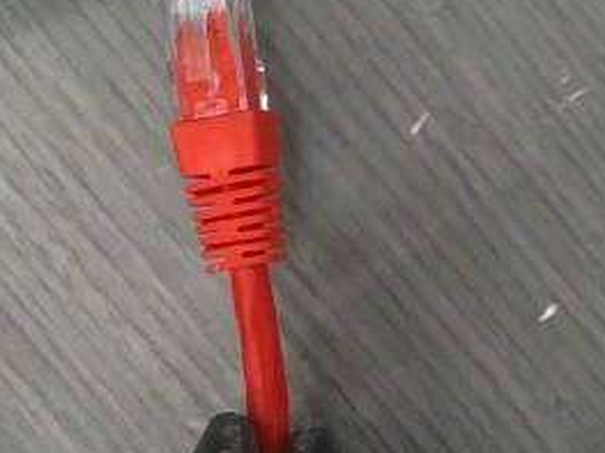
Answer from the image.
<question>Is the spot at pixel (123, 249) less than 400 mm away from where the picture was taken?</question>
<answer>Yes</answer>
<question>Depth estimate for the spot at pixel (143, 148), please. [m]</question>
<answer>0.157</answer>
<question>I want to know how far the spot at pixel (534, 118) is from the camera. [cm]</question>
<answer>15.0</answer>
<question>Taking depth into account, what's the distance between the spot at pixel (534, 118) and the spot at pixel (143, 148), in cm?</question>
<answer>6.0</answer>
